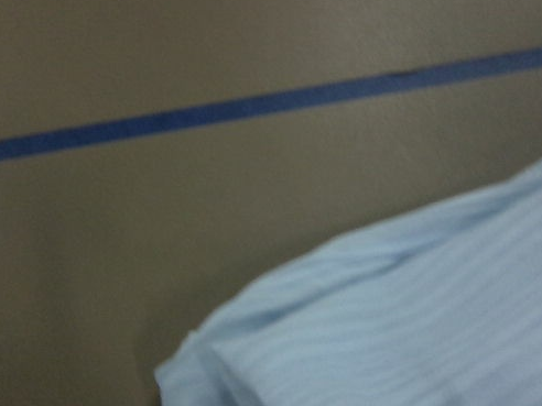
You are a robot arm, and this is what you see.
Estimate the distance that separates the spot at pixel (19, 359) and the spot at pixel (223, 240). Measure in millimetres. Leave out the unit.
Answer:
87
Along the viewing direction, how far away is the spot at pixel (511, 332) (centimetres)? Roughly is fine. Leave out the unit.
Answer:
18
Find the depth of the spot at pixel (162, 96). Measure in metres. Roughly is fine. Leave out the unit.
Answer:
0.22
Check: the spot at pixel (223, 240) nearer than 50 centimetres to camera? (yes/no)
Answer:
yes
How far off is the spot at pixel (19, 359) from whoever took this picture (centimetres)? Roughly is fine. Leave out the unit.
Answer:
18
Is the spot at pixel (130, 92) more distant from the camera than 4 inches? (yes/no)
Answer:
yes
